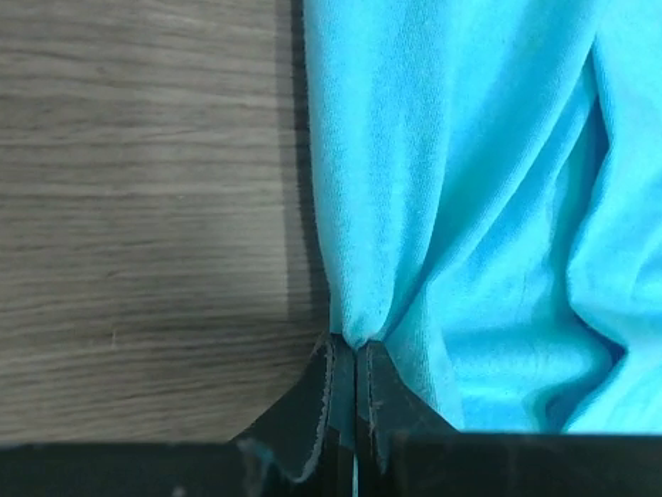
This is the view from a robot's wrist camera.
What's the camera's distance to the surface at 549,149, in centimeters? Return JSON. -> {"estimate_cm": 16.8}
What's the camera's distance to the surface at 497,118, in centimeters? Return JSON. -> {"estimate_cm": 16.0}
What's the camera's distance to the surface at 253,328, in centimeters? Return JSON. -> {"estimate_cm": 14.3}
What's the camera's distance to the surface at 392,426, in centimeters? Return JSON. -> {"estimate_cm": 8.4}
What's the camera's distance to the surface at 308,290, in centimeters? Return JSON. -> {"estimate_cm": 14.8}
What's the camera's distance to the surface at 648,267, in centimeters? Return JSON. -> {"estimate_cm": 18.9}
